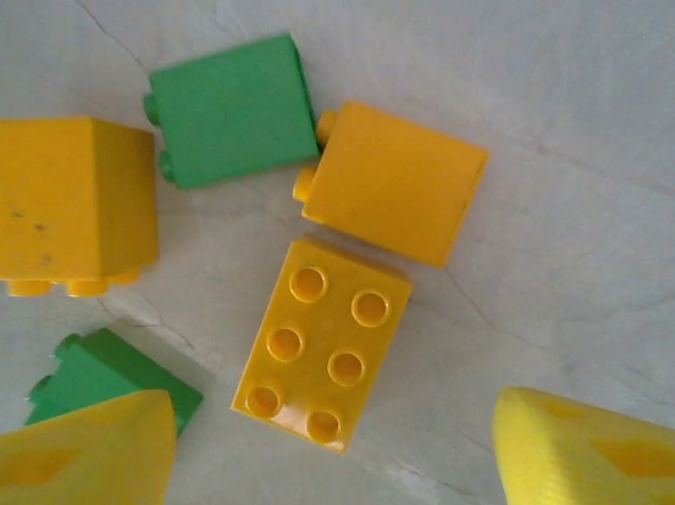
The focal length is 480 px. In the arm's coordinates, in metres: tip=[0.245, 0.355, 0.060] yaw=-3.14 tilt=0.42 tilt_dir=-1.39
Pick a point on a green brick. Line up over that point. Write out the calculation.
Green brick: pixel (233, 112)
Spot straight below the gripper: (339, 368)
Gap right in the image: about -0.026 m
Gap up in the image: about 0.064 m
Image right, in the arm's axes = (cos(yaw), sin(yaw)) = (cos(-3.14), sin(-3.14)) = (-1.000, -0.002)
Image up, in the arm's axes = (-sin(yaw), cos(yaw)) = (0.002, -1.000)
Move = gap right * image right + gap up * image up = -0.026 * (-1.000, -0.002) + 0.064 * (0.002, -1.000) = (0.026, -0.064) m
Goal = tip + move = (0.245, 0.355) + (0.026, -0.064) = (0.271, 0.291) m
Distance to move = sqrt(0.026^2 + (-0.064)^2) = 0.069 m
Lined up to begin with (within 0.02 m)? 0.069 >= 0.02, so no
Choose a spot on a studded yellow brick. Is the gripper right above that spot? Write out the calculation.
Studded yellow brick: pixel (62, 186)
Spot straight below the gripper: (339, 368)
Gap right in the image: about -0.063 m
Gap up in the image: about 0.045 m
Image right, in the arm's axes = (cos(yaw), sin(yaw)) = (cos(-3.14), sin(-3.14)) = (-1.000, -0.002)
Image up, in the arm's axes = (-sin(yaw), cos(yaw)) = (0.002, -1.000)
Move = gap right * image right + gap up * image up = -0.063 * (-1.000, -0.002) + 0.045 * (0.002, -1.000) = (0.063, -0.045) m
Goal = tip + move = (0.245, 0.355) + (0.063, -0.045) = (0.308, 0.310) m
Distance to move = sqrt(0.063^2 + (-0.045)^2) = 0.077 m
Lined up (within 0.02 m)? 0.077 >= 0.02, so no
